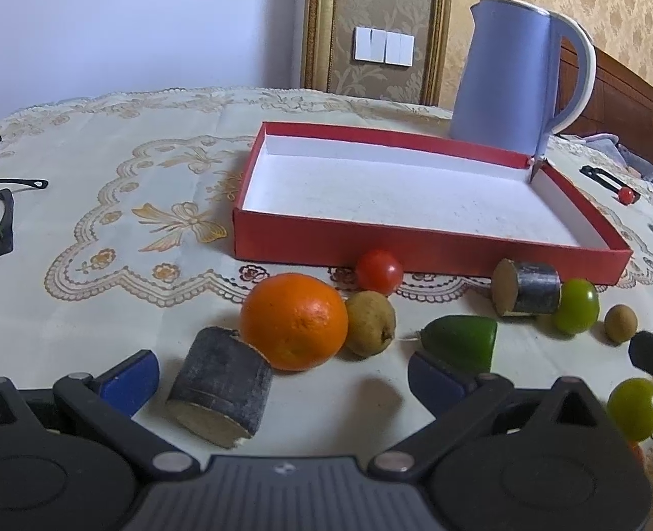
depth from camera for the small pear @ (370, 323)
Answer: Roughly 6.6in.
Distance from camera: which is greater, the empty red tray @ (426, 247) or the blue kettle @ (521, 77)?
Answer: The blue kettle.
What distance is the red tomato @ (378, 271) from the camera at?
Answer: Roughly 8.0in.
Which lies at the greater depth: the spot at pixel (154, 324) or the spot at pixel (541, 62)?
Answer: The spot at pixel (541, 62).
